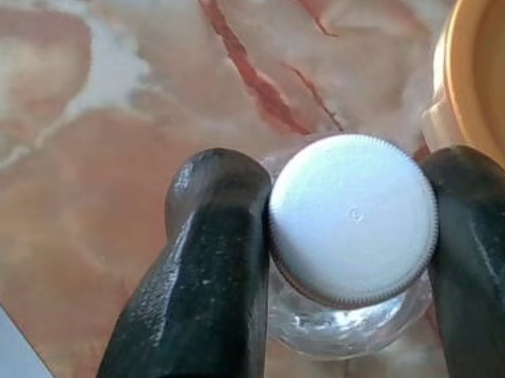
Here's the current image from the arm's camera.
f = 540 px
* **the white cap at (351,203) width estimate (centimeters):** 3
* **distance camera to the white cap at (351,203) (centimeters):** 9
